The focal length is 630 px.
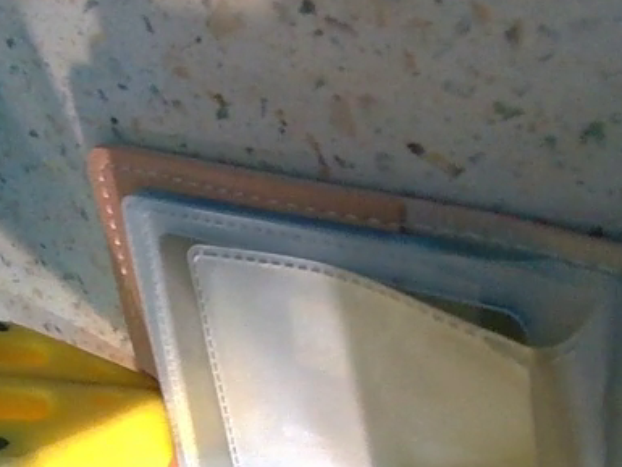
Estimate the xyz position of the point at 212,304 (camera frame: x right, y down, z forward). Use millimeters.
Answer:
(-15, 11, 96)

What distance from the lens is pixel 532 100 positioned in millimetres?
64

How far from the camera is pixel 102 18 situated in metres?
0.096

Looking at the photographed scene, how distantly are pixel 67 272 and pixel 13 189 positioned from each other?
0.065 feet

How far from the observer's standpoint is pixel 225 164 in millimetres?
93

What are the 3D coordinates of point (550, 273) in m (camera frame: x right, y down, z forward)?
(0.025, 0.004, 0.065)

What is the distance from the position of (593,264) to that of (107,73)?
0.076 m

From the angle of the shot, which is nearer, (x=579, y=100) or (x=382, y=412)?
(x=579, y=100)

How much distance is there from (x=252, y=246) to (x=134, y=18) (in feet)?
0.120

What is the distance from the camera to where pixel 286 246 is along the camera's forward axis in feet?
0.275

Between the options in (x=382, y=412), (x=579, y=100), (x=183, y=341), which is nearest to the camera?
(x=579, y=100)

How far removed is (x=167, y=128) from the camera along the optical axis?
3.83 inches

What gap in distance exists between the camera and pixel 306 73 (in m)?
0.079

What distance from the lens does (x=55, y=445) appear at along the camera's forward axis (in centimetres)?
9.1

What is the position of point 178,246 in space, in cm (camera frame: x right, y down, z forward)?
(-2.0, 0.2, 9.7)

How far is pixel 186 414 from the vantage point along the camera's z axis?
0.362ft

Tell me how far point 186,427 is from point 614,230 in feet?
0.263

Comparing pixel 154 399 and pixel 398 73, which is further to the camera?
pixel 154 399

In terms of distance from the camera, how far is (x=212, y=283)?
95 millimetres

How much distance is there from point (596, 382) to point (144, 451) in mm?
80

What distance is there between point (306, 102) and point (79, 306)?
0.079 meters

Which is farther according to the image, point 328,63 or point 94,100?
point 94,100

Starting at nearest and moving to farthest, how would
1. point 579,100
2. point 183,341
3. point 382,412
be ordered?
point 579,100, point 382,412, point 183,341
